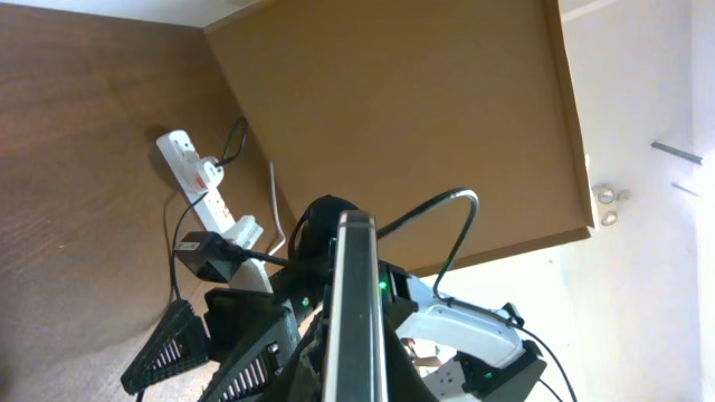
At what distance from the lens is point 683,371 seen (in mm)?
2984

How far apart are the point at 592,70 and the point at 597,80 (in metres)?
0.074

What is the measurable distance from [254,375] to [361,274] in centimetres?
22.5

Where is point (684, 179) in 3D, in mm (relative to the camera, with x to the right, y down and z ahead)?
(2246, -154, 2473)

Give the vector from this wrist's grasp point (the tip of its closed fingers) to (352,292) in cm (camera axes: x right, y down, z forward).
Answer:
(0.0, -1.4, -1.4)

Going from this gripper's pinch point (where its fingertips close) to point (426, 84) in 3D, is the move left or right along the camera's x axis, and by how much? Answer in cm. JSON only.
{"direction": "right", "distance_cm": 16.7}

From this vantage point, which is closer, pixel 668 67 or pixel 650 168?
pixel 668 67

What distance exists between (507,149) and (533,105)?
0.390ft

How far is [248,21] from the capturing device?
871 millimetres

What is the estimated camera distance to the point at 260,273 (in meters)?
0.315

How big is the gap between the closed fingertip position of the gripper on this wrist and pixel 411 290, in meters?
0.334

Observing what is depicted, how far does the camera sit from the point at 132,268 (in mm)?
443

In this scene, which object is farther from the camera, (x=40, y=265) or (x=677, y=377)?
(x=677, y=377)

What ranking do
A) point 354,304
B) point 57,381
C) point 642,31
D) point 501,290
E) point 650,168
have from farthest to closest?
point 501,290, point 650,168, point 642,31, point 57,381, point 354,304

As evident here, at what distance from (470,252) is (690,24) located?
232.9 centimetres

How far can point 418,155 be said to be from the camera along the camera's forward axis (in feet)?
3.119

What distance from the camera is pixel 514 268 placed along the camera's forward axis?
2846 mm

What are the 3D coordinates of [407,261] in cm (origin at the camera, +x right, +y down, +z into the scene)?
(14.3, 17.7, 106.5)

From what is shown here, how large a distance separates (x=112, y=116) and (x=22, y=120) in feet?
0.416

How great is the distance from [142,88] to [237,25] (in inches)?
15.46

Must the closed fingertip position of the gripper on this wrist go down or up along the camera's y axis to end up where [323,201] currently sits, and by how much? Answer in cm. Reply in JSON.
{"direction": "up", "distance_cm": 3.4}

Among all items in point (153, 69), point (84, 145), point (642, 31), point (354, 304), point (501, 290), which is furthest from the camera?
point (501, 290)

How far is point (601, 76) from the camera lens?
90.05 inches

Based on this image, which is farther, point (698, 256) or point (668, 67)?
point (698, 256)

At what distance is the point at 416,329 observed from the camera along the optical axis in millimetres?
413

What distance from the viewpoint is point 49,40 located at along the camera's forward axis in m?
0.437

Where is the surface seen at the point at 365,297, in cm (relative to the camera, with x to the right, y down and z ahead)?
(0.2, 2.1, 7.9)
